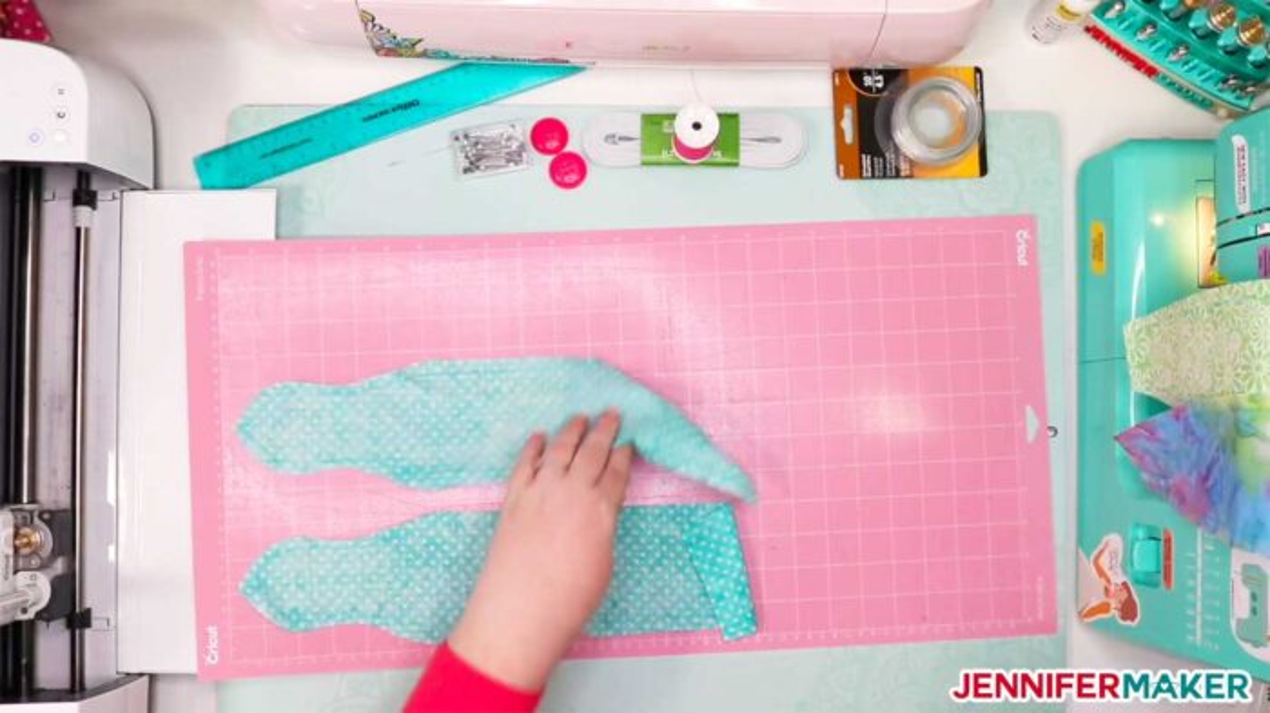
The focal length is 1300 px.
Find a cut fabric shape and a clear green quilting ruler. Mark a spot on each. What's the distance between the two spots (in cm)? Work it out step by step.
Cut fabric shape: pixel (450, 561), depth ~ 98.5 cm
Clear green quilting ruler: pixel (369, 122), depth ~ 100.1 cm
Gap across the image ~ 34.1 cm
Depth gap = 100.1 - 98.5 = 1.6 cm
Distance = sqrt(gap across the image**2 + depth gap**2) = sqrt(34.1**2 + 1.6**2) = 34.1 cm
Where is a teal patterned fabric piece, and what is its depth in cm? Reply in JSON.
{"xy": [470, 423], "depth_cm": 98.8}
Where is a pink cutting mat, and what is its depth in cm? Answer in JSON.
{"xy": [717, 334], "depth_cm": 100.6}
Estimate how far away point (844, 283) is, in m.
1.012
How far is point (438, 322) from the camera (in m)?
0.994
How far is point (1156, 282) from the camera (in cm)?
97.4
